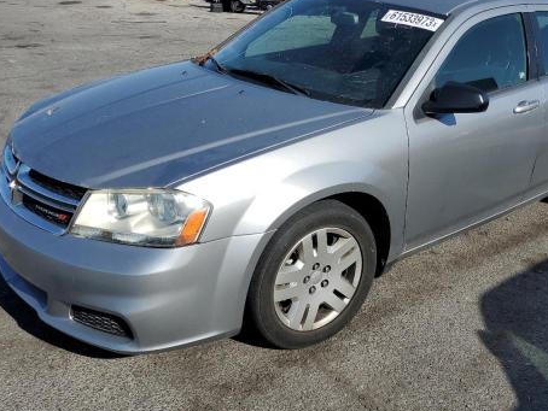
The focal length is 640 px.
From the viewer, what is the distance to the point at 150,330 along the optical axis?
2.56 meters

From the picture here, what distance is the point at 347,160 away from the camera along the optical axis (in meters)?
2.85

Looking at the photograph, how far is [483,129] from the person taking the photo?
339cm

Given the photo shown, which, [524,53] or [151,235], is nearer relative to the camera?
[151,235]

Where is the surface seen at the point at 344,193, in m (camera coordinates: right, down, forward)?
(0.32, -0.06, 2.92)

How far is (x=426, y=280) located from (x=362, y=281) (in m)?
0.75

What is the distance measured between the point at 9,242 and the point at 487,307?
7.86 feet

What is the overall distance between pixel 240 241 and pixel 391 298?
1260 mm

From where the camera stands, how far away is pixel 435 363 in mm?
2960

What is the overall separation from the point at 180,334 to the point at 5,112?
5.09m

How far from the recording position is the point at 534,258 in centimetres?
399

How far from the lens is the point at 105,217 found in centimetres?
256

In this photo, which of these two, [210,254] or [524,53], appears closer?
[210,254]

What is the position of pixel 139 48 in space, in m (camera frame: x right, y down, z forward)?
(-2.39, -2.79, 11.41)

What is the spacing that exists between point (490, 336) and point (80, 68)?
781 cm

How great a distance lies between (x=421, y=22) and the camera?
3.41m

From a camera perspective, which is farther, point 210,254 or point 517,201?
point 517,201

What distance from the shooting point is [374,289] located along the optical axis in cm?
359

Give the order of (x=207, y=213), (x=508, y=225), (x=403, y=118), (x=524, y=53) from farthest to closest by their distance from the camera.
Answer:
1. (x=508, y=225)
2. (x=524, y=53)
3. (x=403, y=118)
4. (x=207, y=213)

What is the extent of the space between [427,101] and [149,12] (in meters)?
15.7

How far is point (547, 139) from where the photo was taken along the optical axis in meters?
3.84

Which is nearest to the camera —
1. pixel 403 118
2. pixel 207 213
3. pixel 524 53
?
pixel 207 213

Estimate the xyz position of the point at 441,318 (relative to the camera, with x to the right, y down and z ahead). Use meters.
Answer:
(0.87, 0.59, 3.32)
